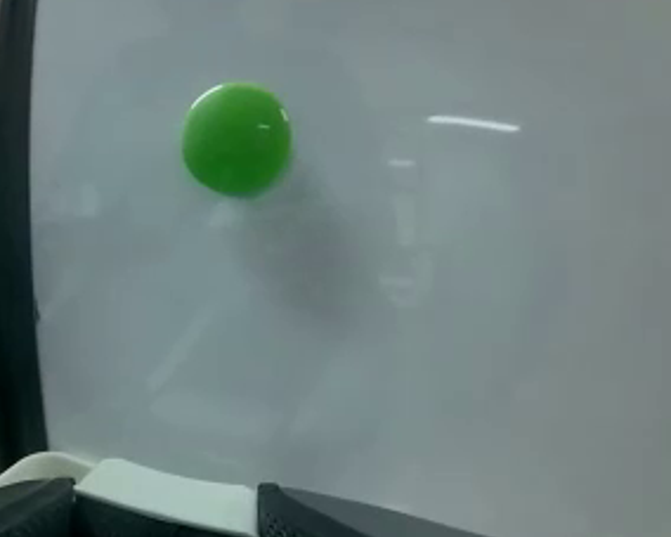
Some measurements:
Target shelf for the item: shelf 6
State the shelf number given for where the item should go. The item should go on shelf 6.
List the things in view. A round green object on a glossy whitish surface, a dark edge at the left, and dark and white gripper parts at the bottom.
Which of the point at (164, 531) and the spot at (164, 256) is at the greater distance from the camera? The spot at (164, 256) is further.
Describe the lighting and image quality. Dim and slightly soft, with glare reflections
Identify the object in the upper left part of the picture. A round, glossy green object
